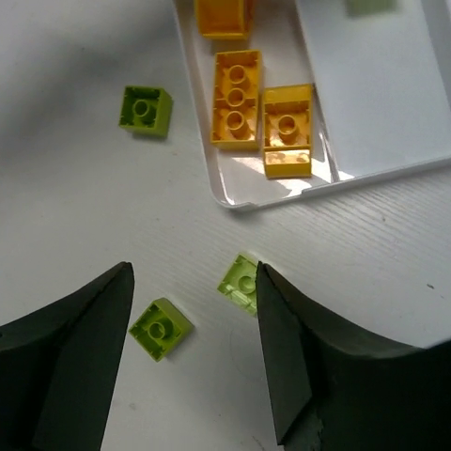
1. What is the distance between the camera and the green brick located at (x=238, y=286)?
That's 0.25 m.
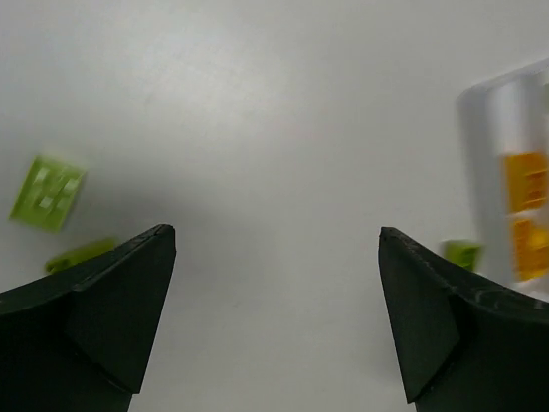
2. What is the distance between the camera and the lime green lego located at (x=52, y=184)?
That's 0.29 m.
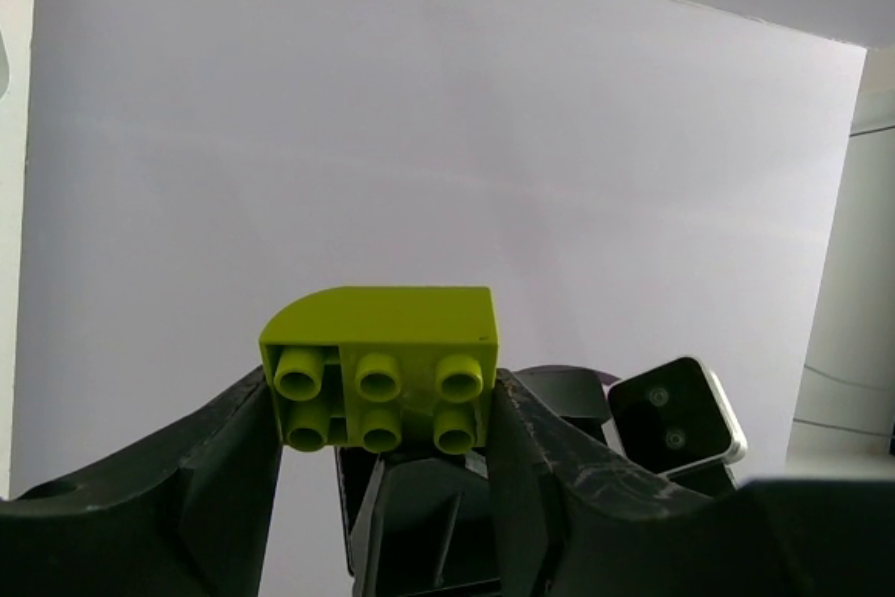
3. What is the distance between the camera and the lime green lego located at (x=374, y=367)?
That's 0.12 m.
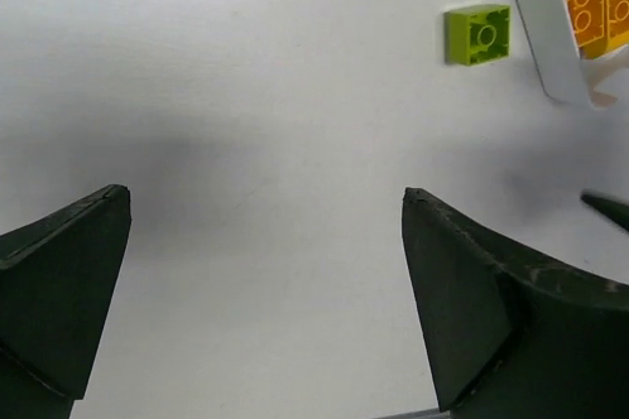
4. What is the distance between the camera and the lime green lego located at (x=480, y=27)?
That's 0.30 m.
